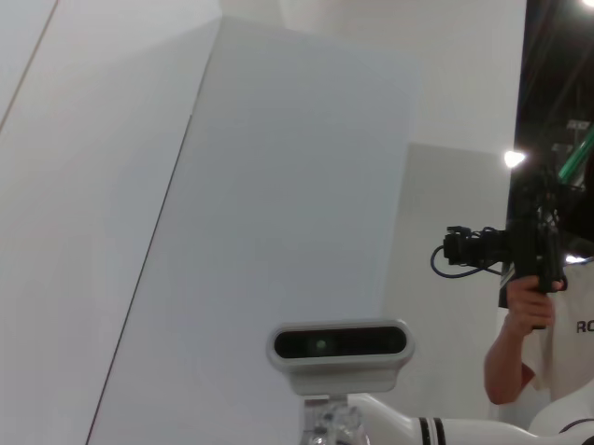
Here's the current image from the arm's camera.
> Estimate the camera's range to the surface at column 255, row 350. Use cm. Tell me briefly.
I'd say 86.9cm.
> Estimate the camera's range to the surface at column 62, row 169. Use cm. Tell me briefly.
I'd say 68.5cm.
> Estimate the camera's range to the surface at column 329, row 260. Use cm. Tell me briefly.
I'd say 92.5cm.
